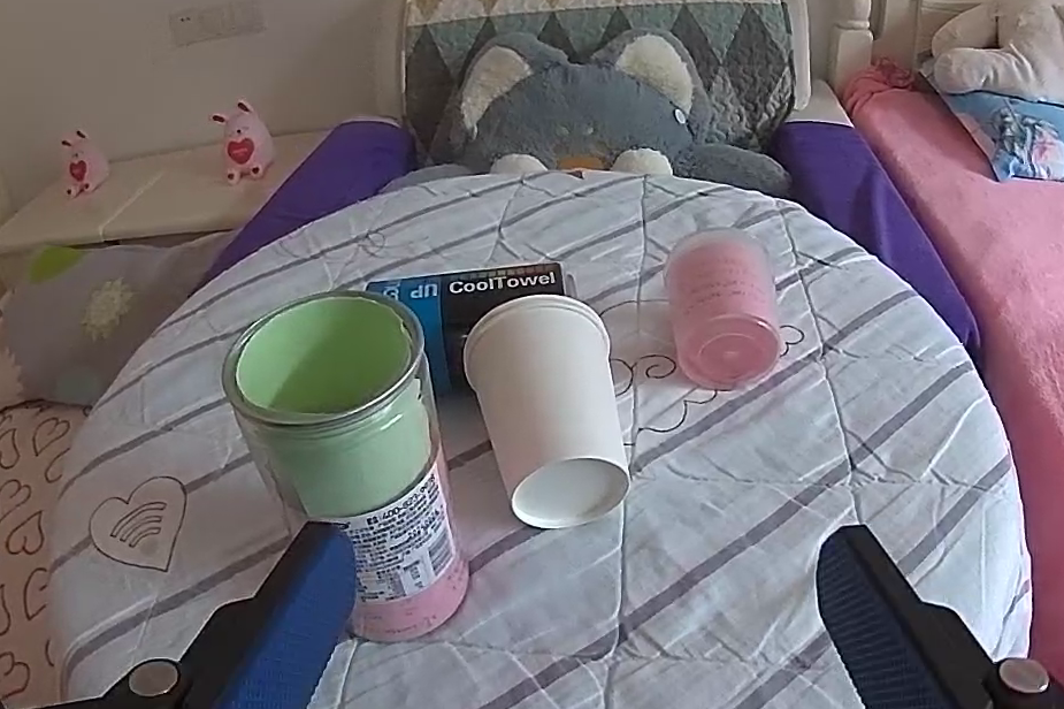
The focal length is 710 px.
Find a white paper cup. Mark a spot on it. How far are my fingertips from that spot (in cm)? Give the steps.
Where the fingertips would meet: at (588, 547), depth ≈ 12.9 cm
White paper cup: at (535, 358), depth ≈ 32.5 cm
Forward = object depth − fingertip depth = 32.5 − 12.9 = 19.6 cm
Right of the fingertips ≈ -2.3 cm
Down from the fingertips ≈ -3.3 cm
Distance = √(forward² + right² + down²) = √(19.6² + (-2.3)² + (-3.3)²) = 20.0 cm
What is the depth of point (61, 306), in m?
1.052
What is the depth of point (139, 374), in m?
0.421
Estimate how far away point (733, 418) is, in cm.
36.5
